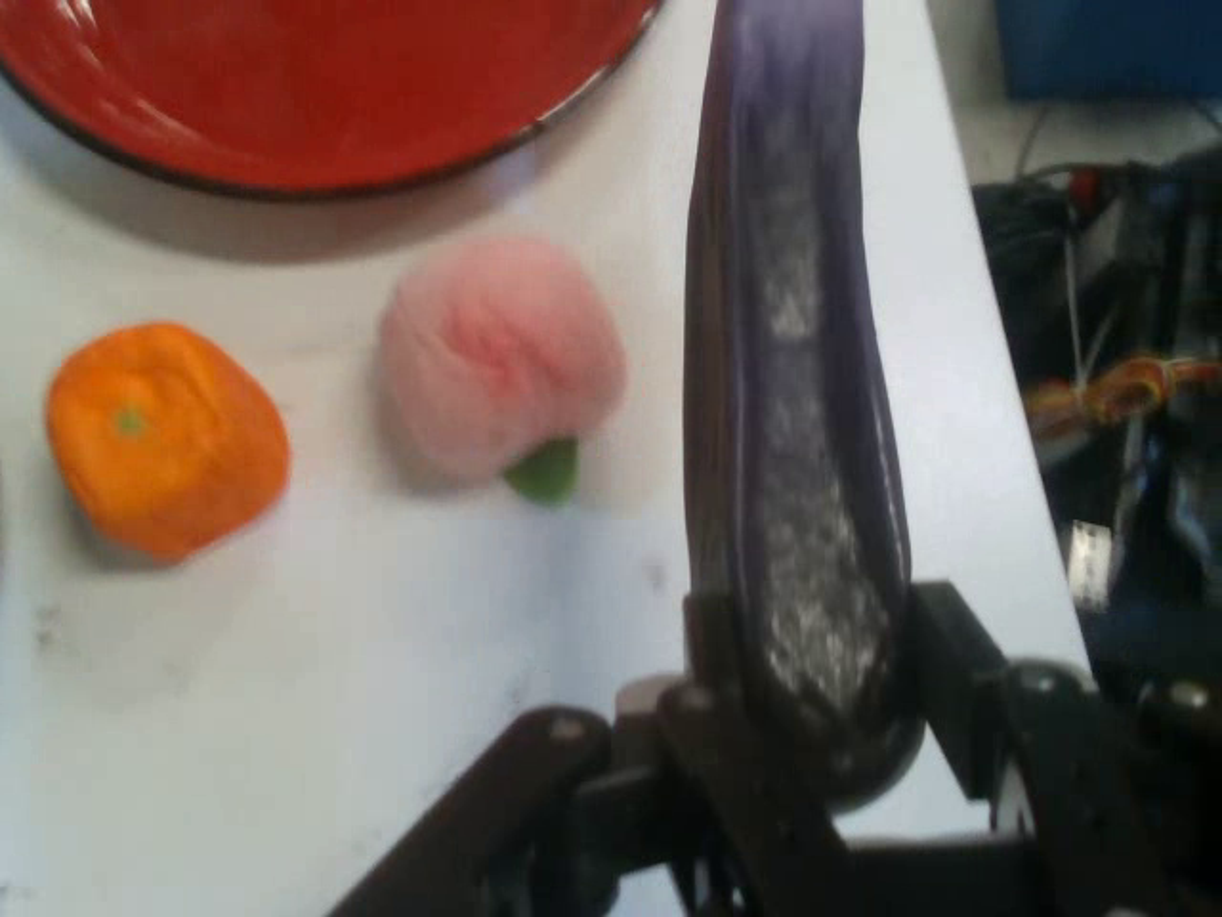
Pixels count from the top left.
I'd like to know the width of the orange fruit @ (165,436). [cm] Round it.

6

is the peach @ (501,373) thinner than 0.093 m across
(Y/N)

Y

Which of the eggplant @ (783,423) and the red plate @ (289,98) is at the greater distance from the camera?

red plate

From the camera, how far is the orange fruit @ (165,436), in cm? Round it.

31

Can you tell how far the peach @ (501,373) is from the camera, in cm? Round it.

31

